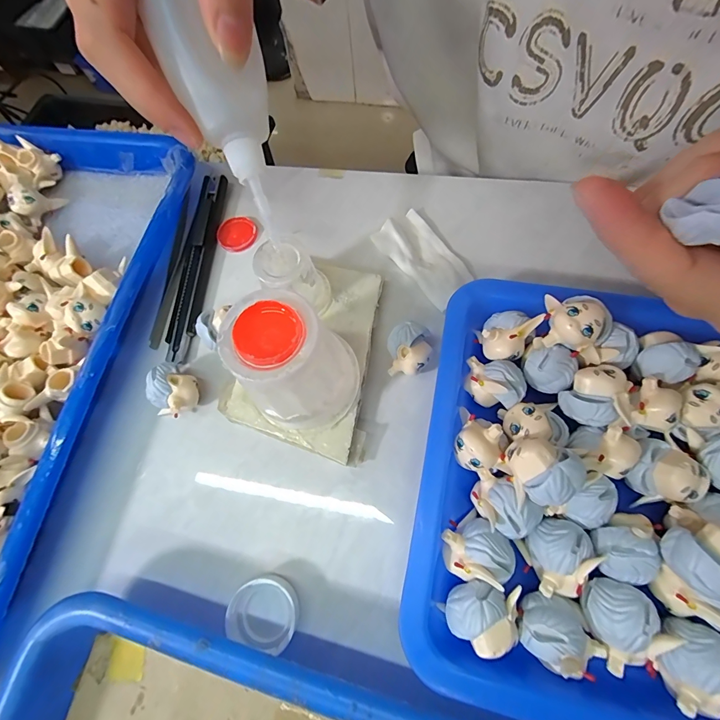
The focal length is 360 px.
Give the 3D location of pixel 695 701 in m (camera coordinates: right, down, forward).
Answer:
(0.116, 0.119, 0.125)

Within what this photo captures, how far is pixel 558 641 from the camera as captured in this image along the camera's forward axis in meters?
0.13

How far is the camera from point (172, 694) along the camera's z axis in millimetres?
158

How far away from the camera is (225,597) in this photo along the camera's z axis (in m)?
0.17

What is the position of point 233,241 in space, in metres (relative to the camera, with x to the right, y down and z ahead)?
(-0.084, -0.079, 0.239)

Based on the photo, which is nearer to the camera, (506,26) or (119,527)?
(119,527)

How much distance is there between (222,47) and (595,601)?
0.26m

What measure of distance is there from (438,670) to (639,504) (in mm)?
109

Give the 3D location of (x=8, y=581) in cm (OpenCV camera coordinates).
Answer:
(-15.3, 9.7, 15.7)

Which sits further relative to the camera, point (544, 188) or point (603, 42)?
point (544, 188)

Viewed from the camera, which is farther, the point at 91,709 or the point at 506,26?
the point at 506,26

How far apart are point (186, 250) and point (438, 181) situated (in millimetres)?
171

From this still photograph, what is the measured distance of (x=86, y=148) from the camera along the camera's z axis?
0.837 feet

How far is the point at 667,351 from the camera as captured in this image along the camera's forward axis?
15.8cm

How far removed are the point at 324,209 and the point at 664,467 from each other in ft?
0.75

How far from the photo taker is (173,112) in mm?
143

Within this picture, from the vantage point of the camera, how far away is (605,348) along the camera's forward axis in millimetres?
163

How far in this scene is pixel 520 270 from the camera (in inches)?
8.38

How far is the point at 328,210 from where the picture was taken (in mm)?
242

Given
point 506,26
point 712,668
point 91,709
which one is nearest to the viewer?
point 712,668

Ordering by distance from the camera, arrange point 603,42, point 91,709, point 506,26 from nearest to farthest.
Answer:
point 91,709, point 603,42, point 506,26

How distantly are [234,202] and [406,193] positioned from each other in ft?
0.39

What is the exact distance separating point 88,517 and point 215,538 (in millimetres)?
72
